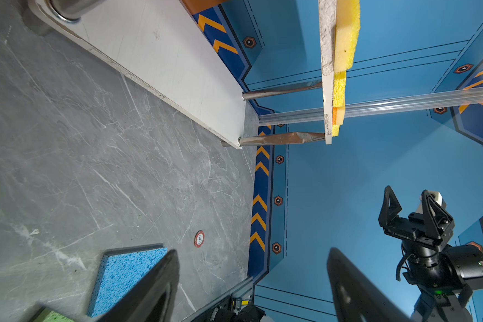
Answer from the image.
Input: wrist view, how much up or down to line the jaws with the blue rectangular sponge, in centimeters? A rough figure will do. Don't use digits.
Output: Twenty-one centimetres down
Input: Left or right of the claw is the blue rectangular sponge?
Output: Left
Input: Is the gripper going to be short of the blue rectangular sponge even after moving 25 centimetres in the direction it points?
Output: No
